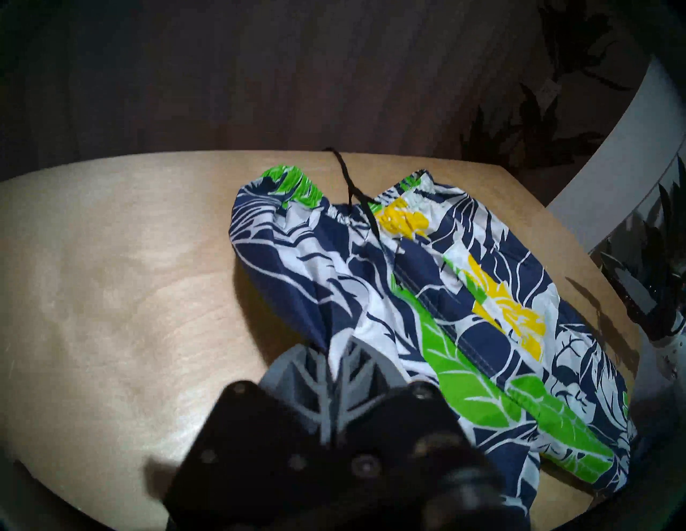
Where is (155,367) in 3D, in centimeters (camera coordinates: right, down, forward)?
(-12.6, 7.0, 16.1)

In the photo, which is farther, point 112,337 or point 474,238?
point 474,238

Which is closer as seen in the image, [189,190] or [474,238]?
[189,190]

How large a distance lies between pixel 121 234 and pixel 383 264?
247 mm

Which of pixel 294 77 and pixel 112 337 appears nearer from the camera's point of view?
pixel 112 337

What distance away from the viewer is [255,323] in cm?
20.5

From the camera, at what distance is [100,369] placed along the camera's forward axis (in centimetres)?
14.5

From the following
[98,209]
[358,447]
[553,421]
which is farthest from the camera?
[98,209]

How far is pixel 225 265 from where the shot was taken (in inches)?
8.99

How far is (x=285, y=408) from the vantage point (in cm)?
7.1

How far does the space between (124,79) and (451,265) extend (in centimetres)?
89.7

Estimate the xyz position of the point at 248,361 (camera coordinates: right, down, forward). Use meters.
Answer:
(-0.067, 0.071, 0.186)

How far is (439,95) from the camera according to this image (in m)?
1.042

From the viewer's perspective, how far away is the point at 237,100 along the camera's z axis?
0.762 m

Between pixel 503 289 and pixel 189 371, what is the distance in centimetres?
36.2

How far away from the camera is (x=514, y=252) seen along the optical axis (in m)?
0.355

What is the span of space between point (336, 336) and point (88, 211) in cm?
27.4

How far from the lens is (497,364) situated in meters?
0.229

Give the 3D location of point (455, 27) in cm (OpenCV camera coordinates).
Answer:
(43.5, -88.4, 80.3)

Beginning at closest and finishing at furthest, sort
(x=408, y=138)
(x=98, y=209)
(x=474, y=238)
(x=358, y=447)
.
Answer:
1. (x=358, y=447)
2. (x=98, y=209)
3. (x=474, y=238)
4. (x=408, y=138)

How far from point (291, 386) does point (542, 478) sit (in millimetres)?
285

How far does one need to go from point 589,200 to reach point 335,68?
92.9 centimetres

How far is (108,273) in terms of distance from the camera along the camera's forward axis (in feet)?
0.610
